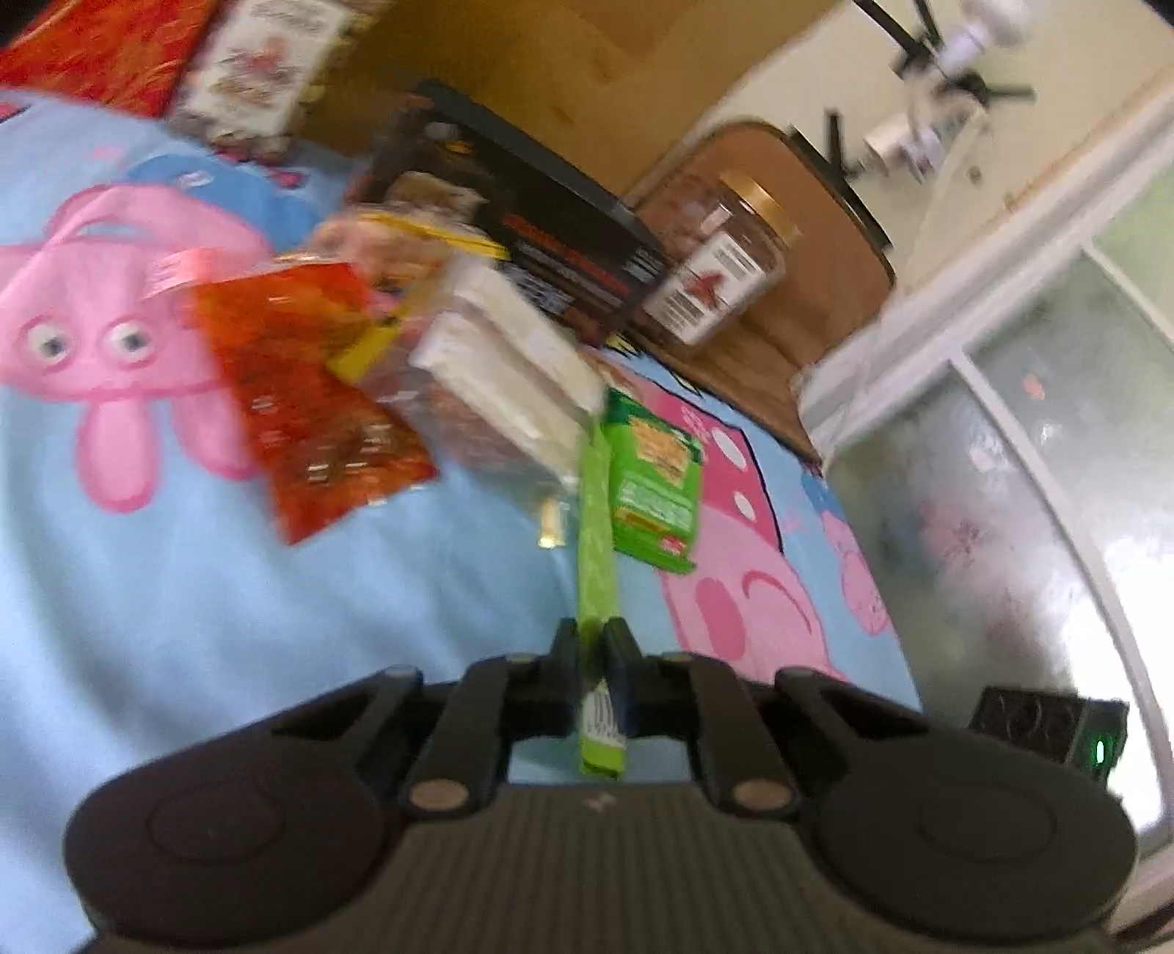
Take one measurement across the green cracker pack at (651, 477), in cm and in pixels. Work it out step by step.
True size: about 6.9 cm
Opposite edges: (647, 562), (654, 414)
Apparent size = sqrt((654 - 647)^2 + (562 - 414)^2) = 148 px
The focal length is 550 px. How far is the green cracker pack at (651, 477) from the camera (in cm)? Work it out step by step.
Distance from the camera = focal length * true size / apparent size = 550 * 6.9 / 148 = 25.6 cm
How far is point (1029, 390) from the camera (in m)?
0.500
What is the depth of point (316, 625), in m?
0.126
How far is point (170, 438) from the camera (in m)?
0.119
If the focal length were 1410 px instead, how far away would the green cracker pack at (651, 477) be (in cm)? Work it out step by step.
Distance from the camera = focal length * true size / apparent size = 1410 * 6.9 / 148 = 65.7 cm
